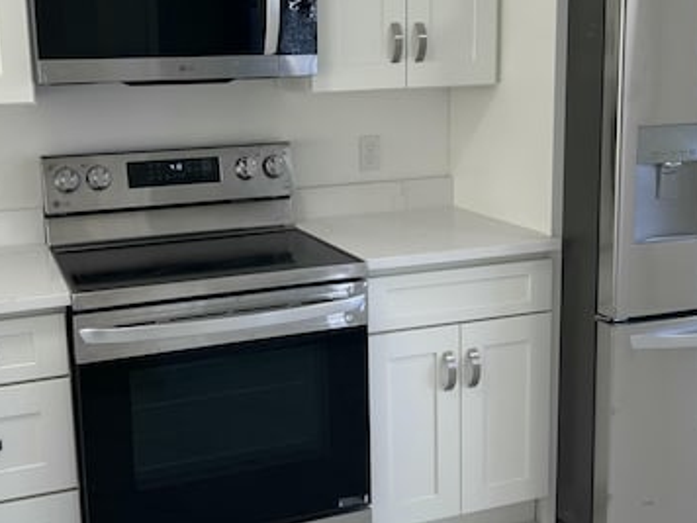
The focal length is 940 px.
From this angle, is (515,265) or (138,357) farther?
(515,265)

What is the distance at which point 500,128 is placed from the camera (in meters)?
2.78

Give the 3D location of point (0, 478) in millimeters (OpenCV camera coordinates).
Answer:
(-790, 493, 2131)

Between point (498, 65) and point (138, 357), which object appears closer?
point (138, 357)

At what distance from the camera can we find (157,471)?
2.22 meters

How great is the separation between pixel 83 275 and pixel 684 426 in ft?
5.32

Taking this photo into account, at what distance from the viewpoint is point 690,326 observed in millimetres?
2523

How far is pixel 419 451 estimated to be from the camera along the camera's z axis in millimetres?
2571

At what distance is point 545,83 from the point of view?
254 cm

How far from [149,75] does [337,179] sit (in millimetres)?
816

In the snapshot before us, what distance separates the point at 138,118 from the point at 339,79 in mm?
589

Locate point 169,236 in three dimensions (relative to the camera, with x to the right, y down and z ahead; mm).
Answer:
(-508, -72, 2644)

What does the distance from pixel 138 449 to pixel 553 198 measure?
4.15 ft

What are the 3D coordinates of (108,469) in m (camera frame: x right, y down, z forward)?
(-0.55, 0.47, 2.16)

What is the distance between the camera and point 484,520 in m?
2.79

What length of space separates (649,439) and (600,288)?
17.1 inches

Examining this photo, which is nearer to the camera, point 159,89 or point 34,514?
point 34,514

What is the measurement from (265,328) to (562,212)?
0.91 metres

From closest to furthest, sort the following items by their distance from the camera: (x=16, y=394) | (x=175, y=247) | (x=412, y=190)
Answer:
(x=16, y=394) < (x=175, y=247) < (x=412, y=190)

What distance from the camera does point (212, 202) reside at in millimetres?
2689

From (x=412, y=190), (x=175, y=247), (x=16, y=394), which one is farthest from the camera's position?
(x=412, y=190)

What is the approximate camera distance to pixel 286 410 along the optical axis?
2330mm

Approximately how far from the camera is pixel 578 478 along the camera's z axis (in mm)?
2688
